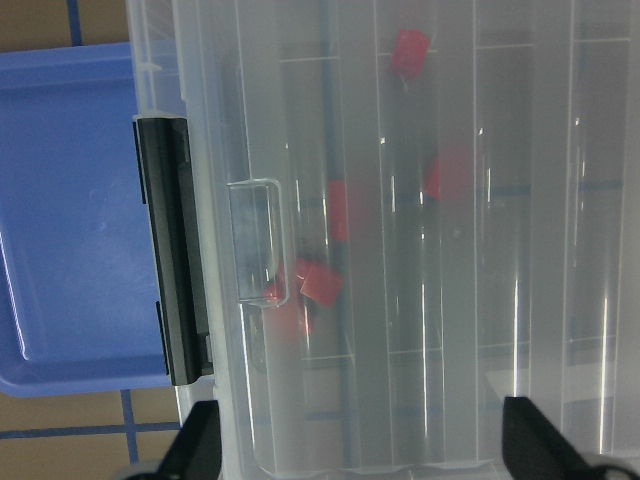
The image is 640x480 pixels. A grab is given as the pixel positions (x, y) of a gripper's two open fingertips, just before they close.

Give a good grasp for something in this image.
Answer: [[380, 57], [434, 55]]

